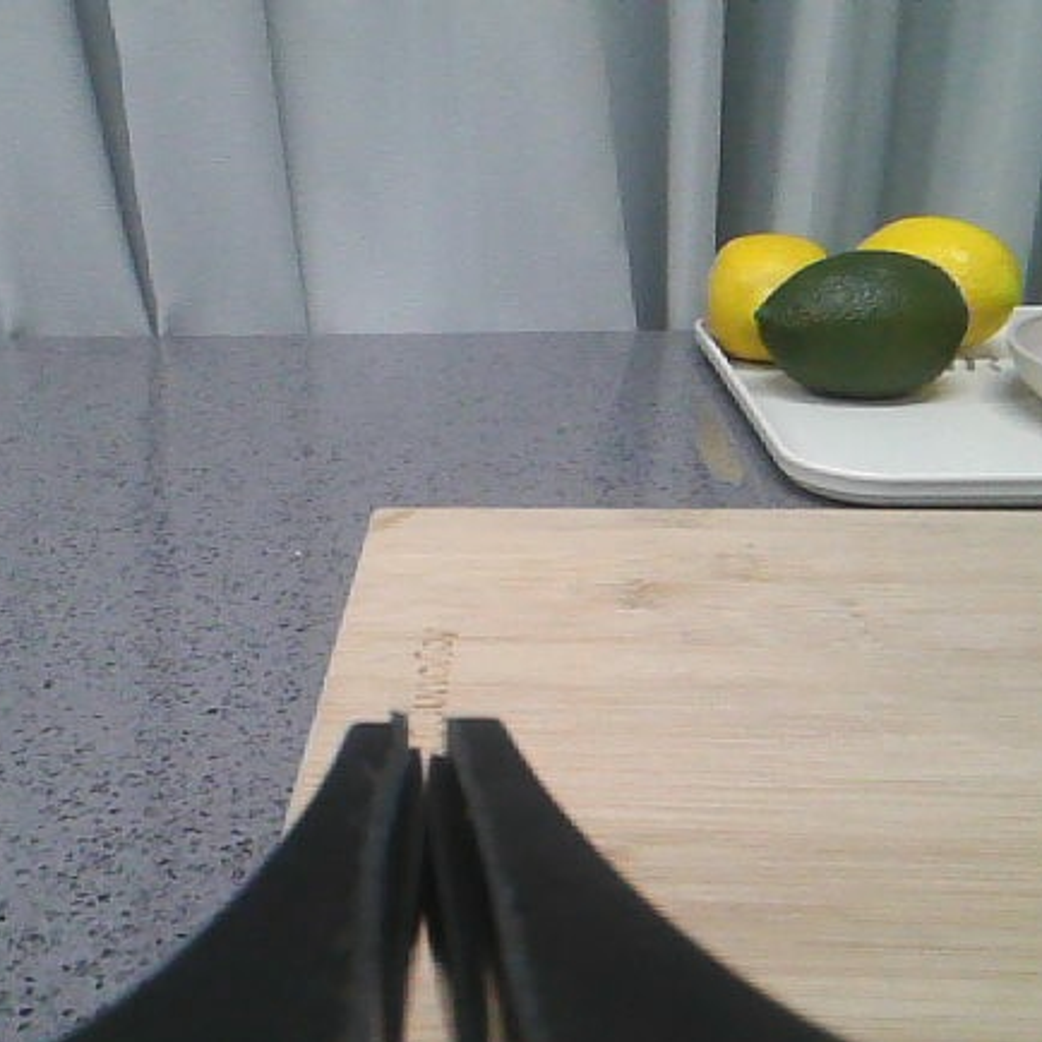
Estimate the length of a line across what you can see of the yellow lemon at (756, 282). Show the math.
Actual size ~ 6.3 cm
Edges: (722, 348), (782, 233)
Size in pixels = sqrt((782 - 722)**2 + (348 - 233)**2) = 130 px
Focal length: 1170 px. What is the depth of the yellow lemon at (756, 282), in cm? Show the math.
Depth = focal length * actual size / size in pixels = 1170 * 6.3 / 130 = 56.7 cm
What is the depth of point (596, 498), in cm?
43.8
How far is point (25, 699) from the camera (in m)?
0.31
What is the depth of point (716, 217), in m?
0.67
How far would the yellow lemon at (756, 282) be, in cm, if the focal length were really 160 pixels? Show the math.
Depth = focal length * actual size / size in pixels = 160 * 6.3 / 130 = 7.8 cm
